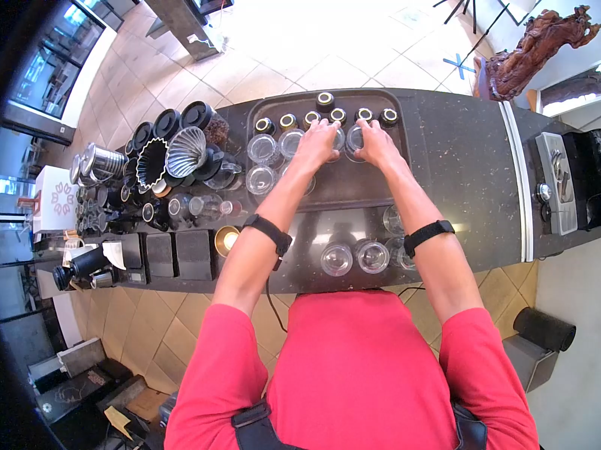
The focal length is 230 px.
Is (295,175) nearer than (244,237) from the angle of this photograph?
No

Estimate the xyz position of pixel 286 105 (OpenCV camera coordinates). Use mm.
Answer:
(-55, -366, 645)

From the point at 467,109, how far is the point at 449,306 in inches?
27.98

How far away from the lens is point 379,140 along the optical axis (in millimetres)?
424

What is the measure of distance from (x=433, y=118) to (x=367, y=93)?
22.7cm

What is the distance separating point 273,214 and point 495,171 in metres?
0.734

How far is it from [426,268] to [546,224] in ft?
2.676

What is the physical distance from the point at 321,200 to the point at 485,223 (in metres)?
0.533

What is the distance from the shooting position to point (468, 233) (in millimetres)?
570

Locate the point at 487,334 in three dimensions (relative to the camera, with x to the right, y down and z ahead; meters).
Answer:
(0.205, 0.127, 0.177)

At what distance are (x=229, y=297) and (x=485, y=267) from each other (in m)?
0.739

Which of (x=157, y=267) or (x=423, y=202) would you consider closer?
(x=423, y=202)

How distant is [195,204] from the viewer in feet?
1.956

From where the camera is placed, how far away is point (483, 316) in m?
0.198

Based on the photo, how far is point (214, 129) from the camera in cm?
65.5

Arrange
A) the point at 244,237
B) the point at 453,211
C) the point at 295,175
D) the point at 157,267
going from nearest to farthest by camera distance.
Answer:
1. the point at 244,237
2. the point at 295,175
3. the point at 453,211
4. the point at 157,267

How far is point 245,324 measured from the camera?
10.54 inches

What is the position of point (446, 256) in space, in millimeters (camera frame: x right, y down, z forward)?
(195, 43, 266)

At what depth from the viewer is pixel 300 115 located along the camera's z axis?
61.9 cm

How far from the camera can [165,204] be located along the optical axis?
724mm

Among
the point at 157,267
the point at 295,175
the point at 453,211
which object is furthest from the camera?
the point at 157,267

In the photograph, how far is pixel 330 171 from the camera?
63.4cm

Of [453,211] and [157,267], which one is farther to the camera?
[157,267]
